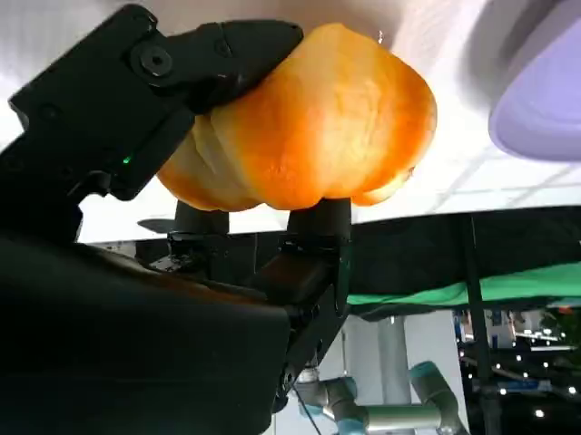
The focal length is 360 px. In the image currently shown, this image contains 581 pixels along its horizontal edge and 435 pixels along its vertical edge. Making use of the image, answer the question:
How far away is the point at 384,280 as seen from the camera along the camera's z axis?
72.1 centimetres

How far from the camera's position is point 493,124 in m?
0.16

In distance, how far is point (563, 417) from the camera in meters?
3.51

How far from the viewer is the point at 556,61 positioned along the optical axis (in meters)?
0.15

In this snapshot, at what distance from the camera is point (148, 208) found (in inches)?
13.95

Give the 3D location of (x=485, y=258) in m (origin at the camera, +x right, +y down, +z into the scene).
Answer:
(0.387, 0.076, 0.703)

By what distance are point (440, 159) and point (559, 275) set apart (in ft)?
2.00

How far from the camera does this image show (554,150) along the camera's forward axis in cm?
19.7

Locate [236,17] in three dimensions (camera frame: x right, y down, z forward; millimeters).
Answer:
(-20, -75, 130)

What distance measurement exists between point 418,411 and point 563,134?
44.47 inches

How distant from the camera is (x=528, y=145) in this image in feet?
0.63

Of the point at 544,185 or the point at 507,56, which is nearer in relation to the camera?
the point at 507,56

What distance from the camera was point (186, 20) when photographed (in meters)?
0.13

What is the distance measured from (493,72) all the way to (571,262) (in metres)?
0.70

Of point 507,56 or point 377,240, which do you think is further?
point 377,240

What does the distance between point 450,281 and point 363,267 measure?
0.17m

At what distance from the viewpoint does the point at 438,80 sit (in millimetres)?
171

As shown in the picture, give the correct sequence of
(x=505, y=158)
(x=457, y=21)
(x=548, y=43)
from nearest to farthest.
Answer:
(x=548, y=43), (x=457, y=21), (x=505, y=158)

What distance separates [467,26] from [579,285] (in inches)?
30.95

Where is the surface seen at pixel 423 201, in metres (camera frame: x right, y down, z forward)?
(0.141, -0.020, 0.378)

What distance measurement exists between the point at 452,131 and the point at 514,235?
59.1 cm

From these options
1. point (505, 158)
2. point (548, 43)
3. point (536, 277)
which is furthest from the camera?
point (536, 277)

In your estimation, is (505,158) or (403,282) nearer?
(505,158)
